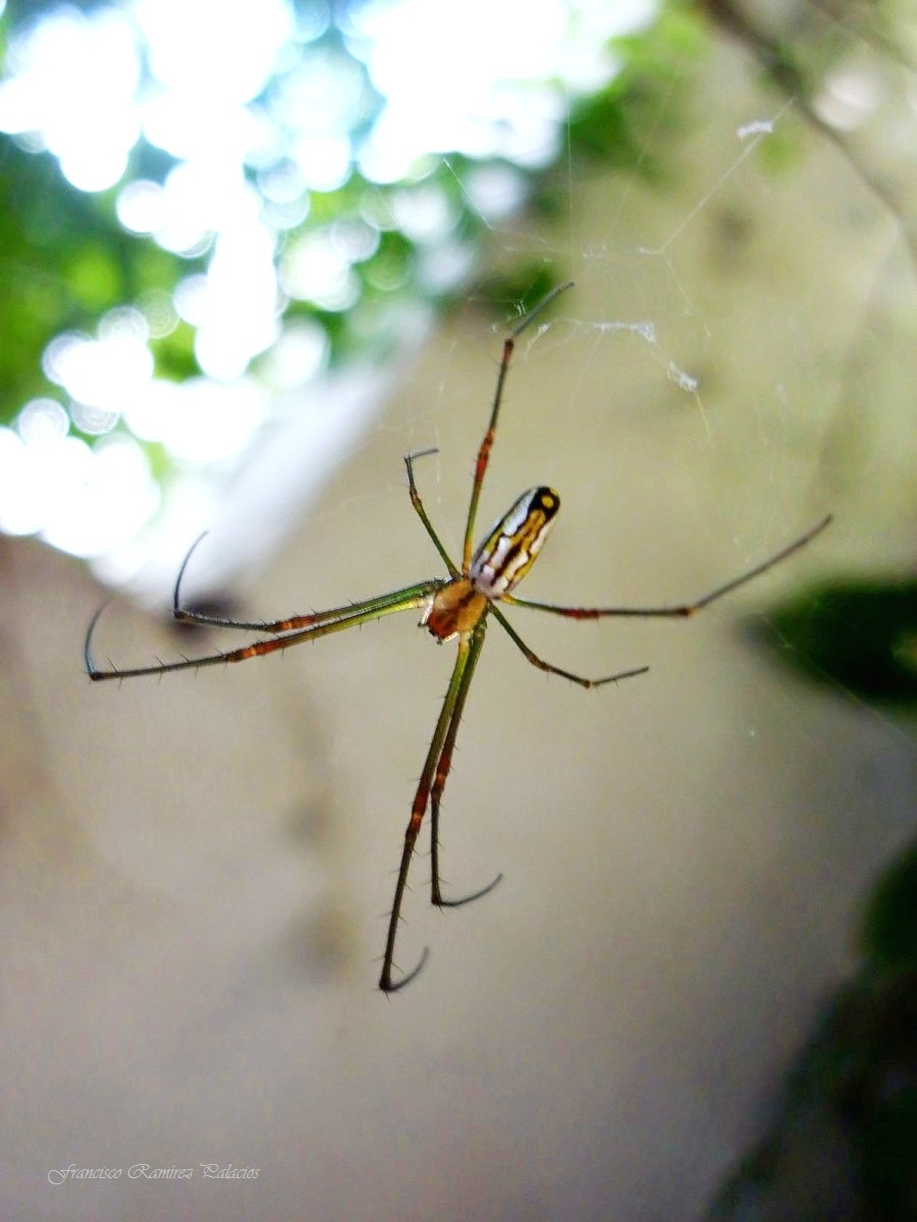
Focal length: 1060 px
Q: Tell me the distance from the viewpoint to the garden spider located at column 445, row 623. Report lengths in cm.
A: 5.1
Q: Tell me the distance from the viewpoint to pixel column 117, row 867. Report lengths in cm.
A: 7.1
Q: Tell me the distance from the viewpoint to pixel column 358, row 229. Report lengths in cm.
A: 6.8
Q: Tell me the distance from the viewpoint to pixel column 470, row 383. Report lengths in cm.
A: 7.0
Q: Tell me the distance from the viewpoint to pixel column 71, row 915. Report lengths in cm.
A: 7.0
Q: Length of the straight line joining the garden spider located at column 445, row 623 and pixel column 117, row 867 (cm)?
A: 3.5
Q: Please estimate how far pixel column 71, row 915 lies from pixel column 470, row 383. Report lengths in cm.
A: 4.4
